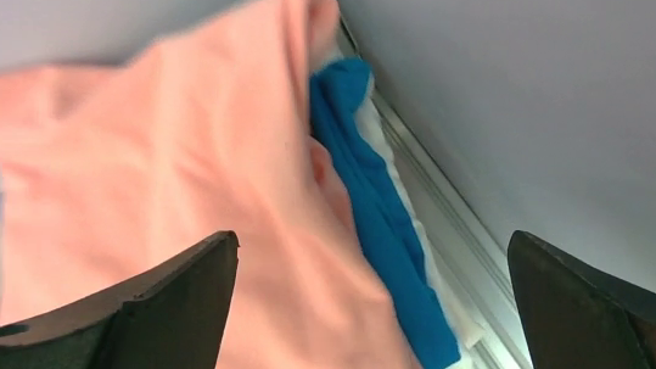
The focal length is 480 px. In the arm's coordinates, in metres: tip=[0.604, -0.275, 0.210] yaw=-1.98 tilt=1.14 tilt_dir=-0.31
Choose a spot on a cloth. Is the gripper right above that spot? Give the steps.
Cloth: at (138, 158)
Going straight down, the gripper lands at: (412, 269)
Error right in the picture ≈ -0.131 m
Error up in the picture ≈ 0.052 m
Picture right, in the arm's axes = (cos(yaw), sin(yaw)) = (cos(-1.98), sin(-1.98)) = (-0.398, -0.917)
Picture up, in the arm's axes = (-sin(yaw), cos(yaw)) = (0.917, -0.398)
Move = error right * picture right + error up * picture up = -0.131 * (-0.398, -0.917) + 0.052 * (0.917, -0.398) = (0.100, 0.099) m
Goal = tip + move = (0.604, -0.275) + (0.100, 0.099) = (0.704, -0.176) m
Distance to move = sqrt(0.100^2 + 0.099^2) = 0.141 m
Lined up (within 0.02 m)? 0.141 >= 0.02, so no
